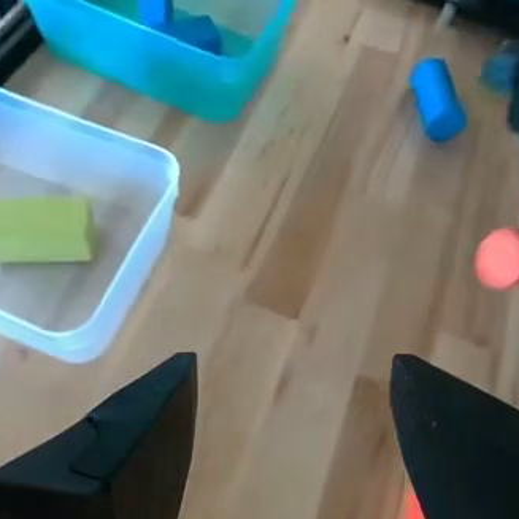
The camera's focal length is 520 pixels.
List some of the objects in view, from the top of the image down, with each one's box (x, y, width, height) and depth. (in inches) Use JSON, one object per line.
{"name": "teal plastic container", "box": [25, 0, 270, 122], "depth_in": 14.6}
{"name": "blue block", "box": [160, 16, 62, 40], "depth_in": 16.1}
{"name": "blue block", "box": [411, 59, 56, 84], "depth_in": 15.9}

